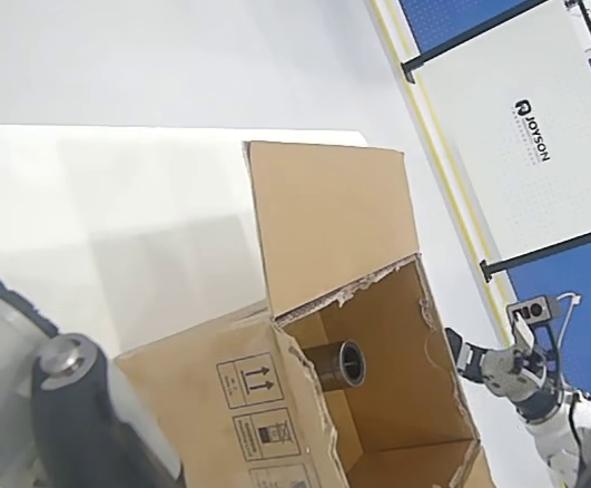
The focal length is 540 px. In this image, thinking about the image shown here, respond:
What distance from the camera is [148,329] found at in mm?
478

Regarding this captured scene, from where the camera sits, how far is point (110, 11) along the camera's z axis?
57.27 inches

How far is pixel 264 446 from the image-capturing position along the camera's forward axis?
35.4 centimetres

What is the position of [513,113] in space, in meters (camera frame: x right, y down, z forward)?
(1.274, -0.765, 2.952)

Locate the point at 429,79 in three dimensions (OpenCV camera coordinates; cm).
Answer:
(82.8, -102.7, 321.3)

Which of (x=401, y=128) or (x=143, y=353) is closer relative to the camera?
(x=143, y=353)

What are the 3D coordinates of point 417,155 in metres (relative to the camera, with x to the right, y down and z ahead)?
(0.704, -0.510, 3.016)

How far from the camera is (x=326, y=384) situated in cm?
59.0

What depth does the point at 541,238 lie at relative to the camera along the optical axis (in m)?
3.00

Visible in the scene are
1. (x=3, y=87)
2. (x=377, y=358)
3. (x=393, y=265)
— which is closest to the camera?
(x=393, y=265)

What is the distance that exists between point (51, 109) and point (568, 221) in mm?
2680

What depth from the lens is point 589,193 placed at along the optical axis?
279.7 centimetres

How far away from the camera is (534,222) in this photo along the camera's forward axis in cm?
300.0

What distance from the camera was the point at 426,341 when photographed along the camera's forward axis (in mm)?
613

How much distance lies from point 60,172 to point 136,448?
1.405 feet

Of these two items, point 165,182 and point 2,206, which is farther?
point 165,182

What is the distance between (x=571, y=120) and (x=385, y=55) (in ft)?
3.77

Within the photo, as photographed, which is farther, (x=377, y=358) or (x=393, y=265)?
(x=377, y=358)

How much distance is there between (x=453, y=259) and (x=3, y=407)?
3.04m

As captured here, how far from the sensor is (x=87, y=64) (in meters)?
1.34

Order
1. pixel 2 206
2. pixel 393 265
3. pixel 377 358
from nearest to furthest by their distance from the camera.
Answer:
pixel 2 206, pixel 393 265, pixel 377 358

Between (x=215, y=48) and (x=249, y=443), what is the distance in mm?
1629

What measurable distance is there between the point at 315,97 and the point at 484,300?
5.782 ft
